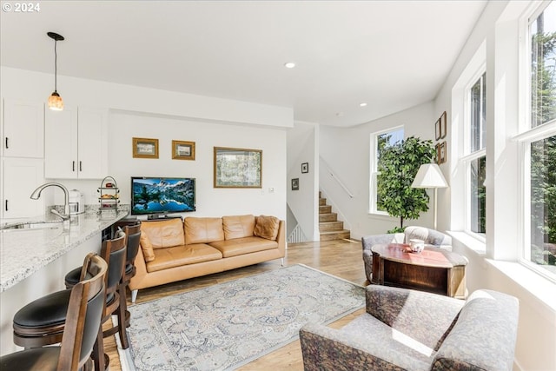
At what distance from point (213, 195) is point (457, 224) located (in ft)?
12.7

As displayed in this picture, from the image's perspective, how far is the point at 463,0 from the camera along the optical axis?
220cm

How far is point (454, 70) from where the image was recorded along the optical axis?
131 inches

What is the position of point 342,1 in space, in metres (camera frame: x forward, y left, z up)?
(2.18, -0.53, 1.51)

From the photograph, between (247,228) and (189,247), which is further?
(247,228)

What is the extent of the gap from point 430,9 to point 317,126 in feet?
13.3

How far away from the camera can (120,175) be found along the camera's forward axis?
421cm

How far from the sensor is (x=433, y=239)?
10.9ft

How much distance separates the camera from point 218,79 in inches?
149

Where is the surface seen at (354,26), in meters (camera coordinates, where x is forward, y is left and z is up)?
(2.53, -0.73, 1.52)

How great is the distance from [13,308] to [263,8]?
264cm

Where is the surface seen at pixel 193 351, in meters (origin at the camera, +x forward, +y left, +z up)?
(2.04, 0.65, -1.28)

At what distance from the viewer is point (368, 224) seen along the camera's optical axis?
6051mm

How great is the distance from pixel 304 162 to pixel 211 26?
4.38 metres

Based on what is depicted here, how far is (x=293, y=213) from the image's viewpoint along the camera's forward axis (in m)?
7.01

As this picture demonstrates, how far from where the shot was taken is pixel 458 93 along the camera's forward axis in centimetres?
350

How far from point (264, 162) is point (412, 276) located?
3483 mm

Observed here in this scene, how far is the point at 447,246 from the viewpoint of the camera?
3.21 m

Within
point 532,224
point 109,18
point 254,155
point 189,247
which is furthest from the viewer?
point 254,155

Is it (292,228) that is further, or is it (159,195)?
(292,228)

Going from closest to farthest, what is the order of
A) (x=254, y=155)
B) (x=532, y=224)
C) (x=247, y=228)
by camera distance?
(x=532, y=224) → (x=247, y=228) → (x=254, y=155)

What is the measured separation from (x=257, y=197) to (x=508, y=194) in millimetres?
3937

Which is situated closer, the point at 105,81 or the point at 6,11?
the point at 6,11
